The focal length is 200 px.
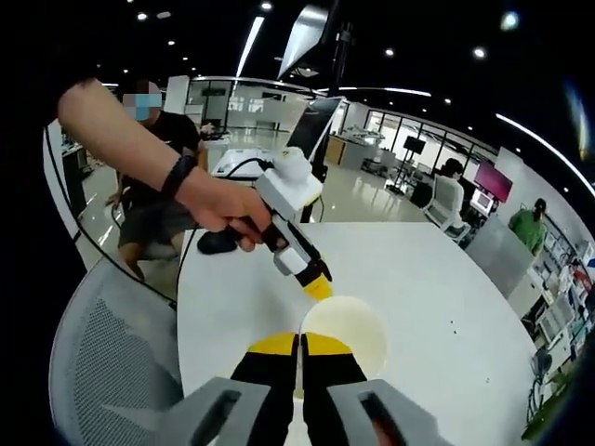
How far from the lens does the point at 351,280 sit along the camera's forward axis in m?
0.45

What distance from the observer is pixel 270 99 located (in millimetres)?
4747

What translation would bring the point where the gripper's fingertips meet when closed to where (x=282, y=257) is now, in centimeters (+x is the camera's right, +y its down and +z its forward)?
(-3.0, -3.3, 9.8)

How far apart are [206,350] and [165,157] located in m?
0.28

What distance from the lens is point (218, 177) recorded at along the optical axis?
0.43 metres

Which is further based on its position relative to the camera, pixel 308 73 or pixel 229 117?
pixel 229 117

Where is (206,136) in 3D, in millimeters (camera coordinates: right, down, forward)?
(-933, -1048, 1635)

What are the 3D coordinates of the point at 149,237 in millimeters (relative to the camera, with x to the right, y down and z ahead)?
(-684, -6, 705)

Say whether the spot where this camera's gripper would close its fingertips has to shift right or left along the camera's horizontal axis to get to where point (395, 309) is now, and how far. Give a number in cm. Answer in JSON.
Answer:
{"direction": "right", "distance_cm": 21.3}

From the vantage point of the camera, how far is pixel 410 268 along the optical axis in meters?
0.54

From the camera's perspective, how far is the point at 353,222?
0.69 metres

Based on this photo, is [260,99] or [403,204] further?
[260,99]

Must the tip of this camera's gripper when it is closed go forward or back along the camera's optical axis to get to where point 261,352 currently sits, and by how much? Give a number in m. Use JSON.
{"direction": "back", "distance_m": 0.044}

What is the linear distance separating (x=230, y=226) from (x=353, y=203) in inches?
112.60

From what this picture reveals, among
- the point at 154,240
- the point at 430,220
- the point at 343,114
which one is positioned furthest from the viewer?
the point at 343,114

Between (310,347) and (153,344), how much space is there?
278 millimetres

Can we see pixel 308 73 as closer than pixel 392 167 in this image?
Yes

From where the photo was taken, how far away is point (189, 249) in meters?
0.41

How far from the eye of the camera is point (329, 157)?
465.0cm

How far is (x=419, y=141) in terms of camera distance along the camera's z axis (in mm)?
3152

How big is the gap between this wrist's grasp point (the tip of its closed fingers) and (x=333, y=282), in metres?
0.31

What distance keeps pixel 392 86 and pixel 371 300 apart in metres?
4.77

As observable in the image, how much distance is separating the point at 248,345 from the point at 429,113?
6070 millimetres

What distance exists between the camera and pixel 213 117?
14.863ft

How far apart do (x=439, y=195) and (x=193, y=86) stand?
243.13 inches

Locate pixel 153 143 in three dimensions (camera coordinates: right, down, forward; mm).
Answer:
(-175, -115, 167)

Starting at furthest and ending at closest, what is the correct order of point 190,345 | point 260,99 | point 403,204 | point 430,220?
point 260,99 → point 403,204 → point 430,220 → point 190,345
